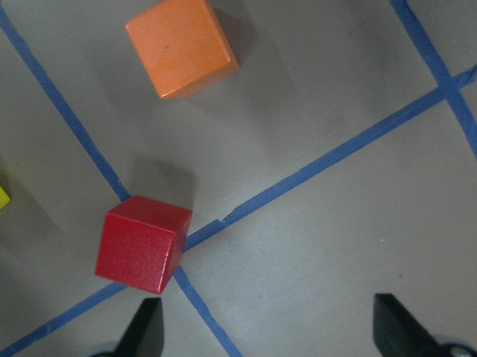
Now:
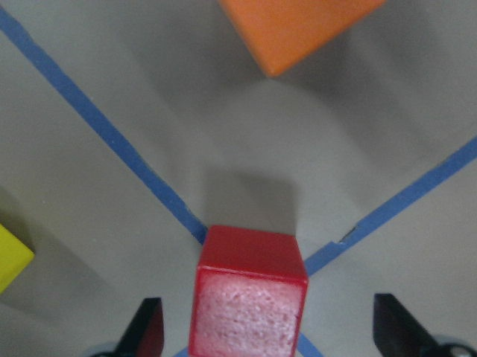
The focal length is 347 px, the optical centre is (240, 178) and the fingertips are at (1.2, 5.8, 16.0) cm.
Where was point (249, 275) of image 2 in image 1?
[138, 224]
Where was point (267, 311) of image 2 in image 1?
[148, 250]
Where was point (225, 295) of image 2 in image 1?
[121, 236]
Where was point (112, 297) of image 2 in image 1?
[59, 237]
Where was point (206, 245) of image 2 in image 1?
[120, 204]
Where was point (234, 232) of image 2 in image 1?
[147, 201]
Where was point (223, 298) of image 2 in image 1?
[120, 238]
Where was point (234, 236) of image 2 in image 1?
[144, 203]
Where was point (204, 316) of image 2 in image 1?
[106, 249]
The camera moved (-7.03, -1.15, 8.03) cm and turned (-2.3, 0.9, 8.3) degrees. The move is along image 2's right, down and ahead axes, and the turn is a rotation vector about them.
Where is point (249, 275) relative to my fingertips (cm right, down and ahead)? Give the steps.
In image 1: (138, 224)
Lens distortion: small
With the camera's turn undone = (138, 224) rotated by (2.3, -0.9, -8.3) degrees = (139, 225)
Parallax in x = 139 − 249 = -110 px
Pixels from centre = 139 − 240 = -101 px
Depth = (focal length × move right − pixels from centre × move ahead) ÷ parallax = (347 × (-7.03) − (-101) × 8.03) ÷ (-110) = (-2439.41 − (-811.03)) ÷ (-110) = -1628.38 ÷ (-110) = 14.8 cm
Right of the camera = (x − centre x) × depth ÷ focal length = (249 − 240) × 14.8 ÷ 347 = 0.4 cm
Down from the camera = (y − centre y) × depth ÷ focal length = (275 − 178) × 14.8 ÷ 347 = 4.1 cm
Offset = (right, down, depth) − fingertips = (0.4, 4.1, 14.8) − (1.2, 5.8, 16.0) = (-0.8, -1.7, -1.2) cm
Between the fingers? maybe
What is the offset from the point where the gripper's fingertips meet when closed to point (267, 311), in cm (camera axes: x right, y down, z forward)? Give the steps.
In image 1: (148, 250)
Lens distortion: small
With the camera's turn undone = (148, 250) rotated by (2.3, -0.9, -8.3) degrees = (153, 249)
Parallax in x = 153 − 267 = -114 px
Pixels from centre = 153 − 240 = -87 px
Depth = (focal length × move right − pixels from centre × move ahead) ÷ parallax = (347 × (-7.03) − (-87) × 8.03) ÷ (-114) = (-2439.41 − (-698.61)) ÷ (-114) = -1740.8 ÷ (-114) = 15.3 cm
Right of the camera = (x − centre x) × depth ÷ focal length = (267 − 240) × 15.3 ÷ 347 = 1.2 cm
Down from the camera = (y − centre y) × depth ÷ focal length = (311 − 178) × 15.3 ÷ 347 = 5.9 cm
Offset = (right, down, depth) − fingertips = (1.2, 5.9, 15.3) − (1.2, 5.8, 16.0) = (0.0, 0.1, -0.7) cm
Between the fingers? yes
